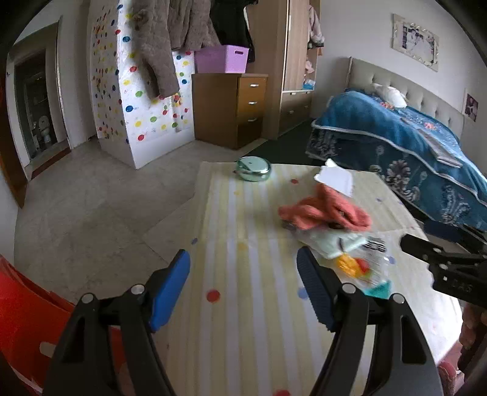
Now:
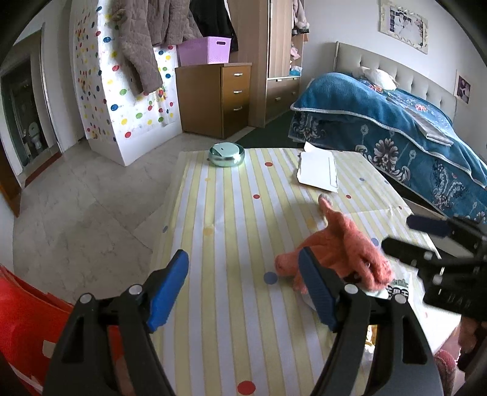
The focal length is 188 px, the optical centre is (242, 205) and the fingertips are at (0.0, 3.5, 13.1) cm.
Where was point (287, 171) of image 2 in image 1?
[311, 190]
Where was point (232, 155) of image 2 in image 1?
[260, 170]
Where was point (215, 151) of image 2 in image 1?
[243, 164]
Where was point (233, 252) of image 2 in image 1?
[268, 269]
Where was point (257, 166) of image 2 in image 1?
[283, 182]
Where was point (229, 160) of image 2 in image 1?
[256, 174]
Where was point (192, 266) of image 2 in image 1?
[228, 280]
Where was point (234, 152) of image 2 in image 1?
[262, 167]
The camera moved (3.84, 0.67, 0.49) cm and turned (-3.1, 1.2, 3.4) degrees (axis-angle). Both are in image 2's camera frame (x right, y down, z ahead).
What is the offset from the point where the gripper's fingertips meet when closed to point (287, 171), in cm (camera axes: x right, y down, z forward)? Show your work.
In image 1: (311, 190)
Lens distortion: too large to triangulate
Estimated depth: about 32.1 cm
Right of the camera: about 7.8 cm
Down from the camera: about -6.0 cm
From the fingertips = (right, down, depth) - fingertips = (7.8, -6.0, 32.1) - (0.0, 3.5, 13.1) = (7.8, -9.5, 19.0) cm
Between the fingers? no
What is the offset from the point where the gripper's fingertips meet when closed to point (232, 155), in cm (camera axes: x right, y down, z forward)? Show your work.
In image 1: (260, 170)
Lens distortion: small
Without the rotation = (260, 170) rotated by (3.1, -1.2, -3.4) degrees = (254, 159)
Parallax in x = 254 - 232 = 22 px
Pixels from centre = 254 - 242 = 12 px
Depth = (focal length * move right - pixels from centre * move ahead) / parallax = (188 * 3.84 - 12 * 0.49) / 22 = (721.92 - 5.88) / 22 = 716.04 / 22 = 32.5 cm
Right of the camera: about -1.8 cm
Down from the camera: about -8.8 cm
From the fingertips = (right, down, depth) - fingertips = (-1.8, -8.8, 32.5) - (0.0, 3.5, 13.1) = (-1.8, -12.3, 19.4) cm
Between the fingers? no
